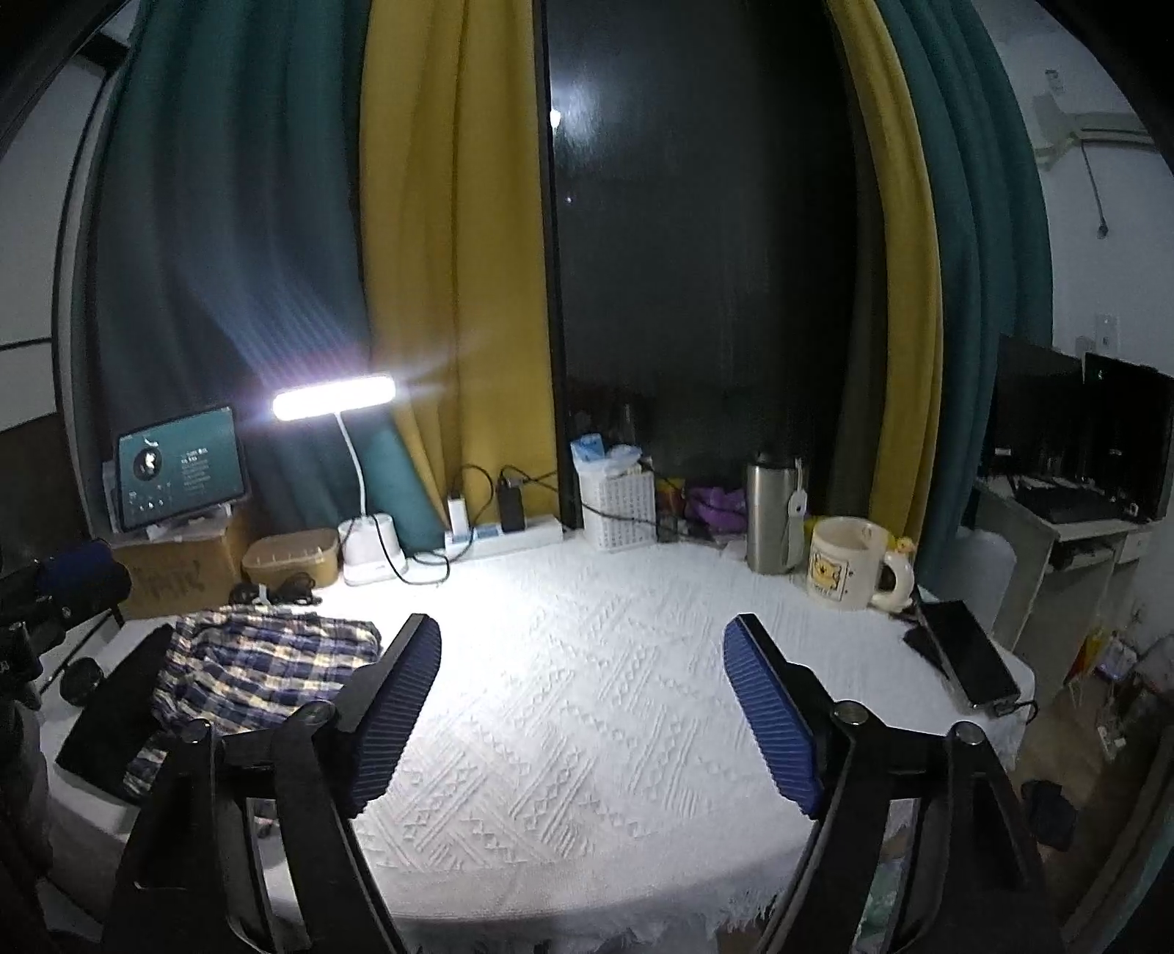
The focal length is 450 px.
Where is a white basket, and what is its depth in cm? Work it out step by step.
Location: (629, 494)
Edge pixels: (616, 477), (619, 549)
Size in the image = √((619 - 616)² + (549 - 477)²) = 72 px
Real size ≈ 11.1 cm
Depth = focal length · real size / size in the image = 450 · 11.1 / 72 = 69.4 cm
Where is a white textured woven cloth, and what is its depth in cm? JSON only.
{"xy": [580, 789], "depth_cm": 30.0}
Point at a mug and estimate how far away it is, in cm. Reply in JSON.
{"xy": [845, 584], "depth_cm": 45.5}
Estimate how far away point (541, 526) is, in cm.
73.2
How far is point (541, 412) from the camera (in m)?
0.678
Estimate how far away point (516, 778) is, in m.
0.313
